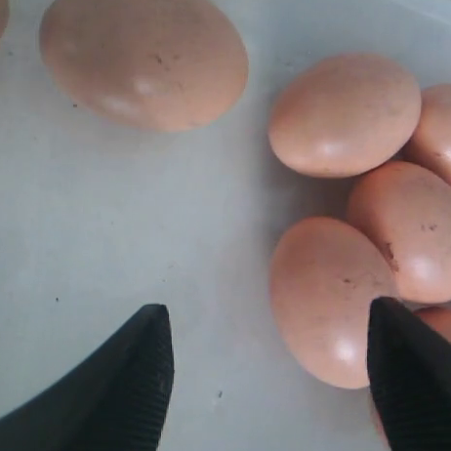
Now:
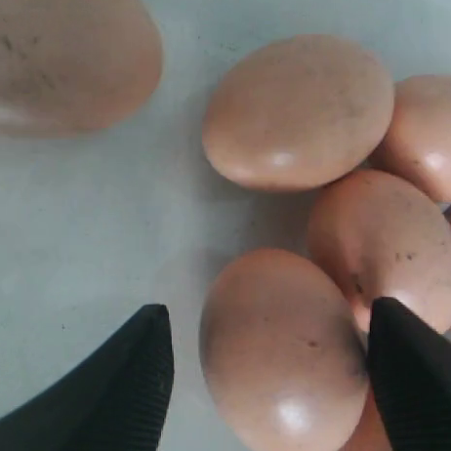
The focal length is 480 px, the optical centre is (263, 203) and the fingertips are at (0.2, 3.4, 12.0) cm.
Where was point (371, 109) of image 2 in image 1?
[405, 110]
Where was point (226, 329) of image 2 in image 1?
[287, 275]
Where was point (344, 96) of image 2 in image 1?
[384, 99]
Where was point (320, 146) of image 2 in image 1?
[365, 139]
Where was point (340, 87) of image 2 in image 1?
[380, 92]
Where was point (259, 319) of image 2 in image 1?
[313, 267]
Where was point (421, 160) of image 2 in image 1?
[442, 153]
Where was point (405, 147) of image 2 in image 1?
[429, 143]
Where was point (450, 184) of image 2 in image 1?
out of view
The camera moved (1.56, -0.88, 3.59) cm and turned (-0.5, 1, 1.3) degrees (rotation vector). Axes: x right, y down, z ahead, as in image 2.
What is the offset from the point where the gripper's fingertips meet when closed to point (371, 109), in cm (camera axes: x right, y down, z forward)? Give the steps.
Match in image 1: (405, 110)
Lens distortion: small
Without the rotation = (405, 110) rotated by (0.5, -1, -1.3) degrees = (394, 103)
Parallax in x = 394 − 371 = 23 px
Pixels from centre = 394 − 263 = 131 px
Depth = (focal length × move right − pixels from centre × move ahead) ÷ parallax = (480 × 1.56 − 131 × 3.59) ÷ 23 = (748.8 − 470.29) ÷ 23 = 278.51 ÷ 23 = 12.1 cm
Right of the camera = (x − centre x) × depth ÷ focal length = (371 − 263) × 12.1 ÷ 480 = 2.7 cm
Down from the camera = (y − centre y) × depth ÷ focal length = (109 − 203) × 12.1 ÷ 480 = -2.4 cm
From the fingertips = (right, down, depth) − fingertips = (2.7, -2.4, 12.1) − (0.2, 3.4, 12.0) = (2.5, -5.8, 0.1) cm
Is that point where the fingertips would close? no
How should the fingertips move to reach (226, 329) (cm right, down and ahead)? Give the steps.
Match in image 1: (287, 275)
Lens distortion: small
Without the rotation = (287, 275) rotated by (0.5, -1, -1.3) degrees = (280, 270)
Parallax in y = 270 − 329 = -59 px
Pixels from centre = 270 − 203 = 67 px
Depth = (focal length × move down − pixels from centre × move ahead) ÷ parallax = (480 × (-0.88) − 67 × 3.59) ÷ (-59) = (-422.4 − 240.53) ÷ (-59) = -662.93 ÷ (-59) = 11.2 cm
Right of the camera = (x − centre x) × depth ÷ focal length = (226 − 263) × 11.2 ÷ 480 = -0.9 cm
Down from the camera = (y − centre y) × depth ÷ focal length = (329 − 203) × 11.2 ÷ 480 = 2.9 cm
From the fingertips = (right, down, depth) − fingertips = (-0.9, 2.9, 11.2) − (0.2, 3.4, 12.0) = (-1.1, -0.5, -0.8) cm
Is that point where the fingertips would close? yes
